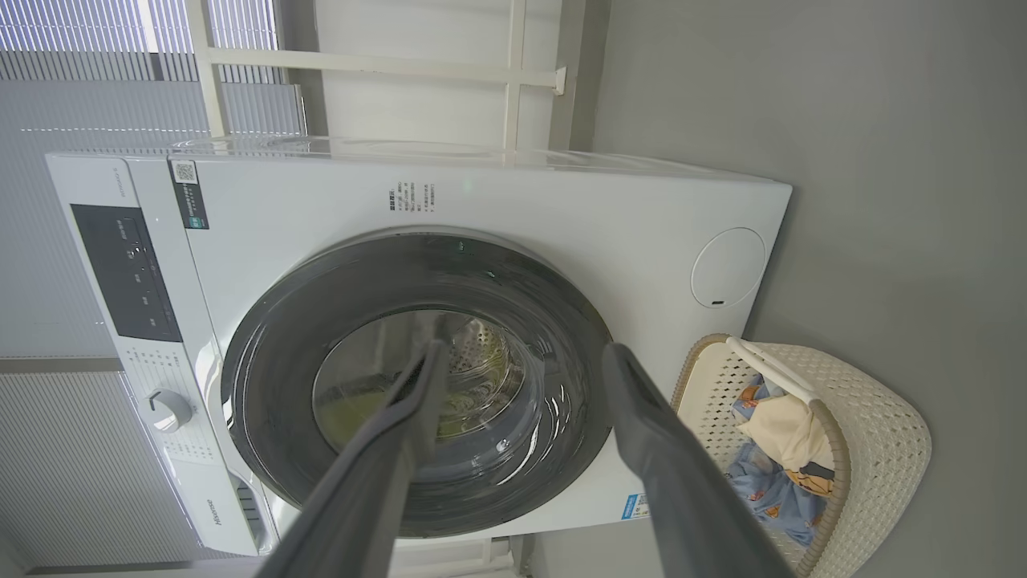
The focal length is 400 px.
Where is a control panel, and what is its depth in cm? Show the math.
Position in the image: (124, 274)
Edges: (105, 207), (147, 339)
Size in the image = sqrt((147 - 105)^2 + (339 - 207)^2) = 139 px
Physical size: about 14.2 cm
Distance = focal length * physical size / size in the image = 400 * 14.2 / 139 = 40.9 cm
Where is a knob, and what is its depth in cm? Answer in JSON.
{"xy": [169, 409], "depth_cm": 45.2}
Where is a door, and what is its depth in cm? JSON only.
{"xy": [274, 336], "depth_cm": 39.0}
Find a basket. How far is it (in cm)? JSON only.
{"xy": [882, 417], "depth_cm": 33.0}
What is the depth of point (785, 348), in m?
0.45
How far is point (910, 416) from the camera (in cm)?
34.0
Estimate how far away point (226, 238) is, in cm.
38.4
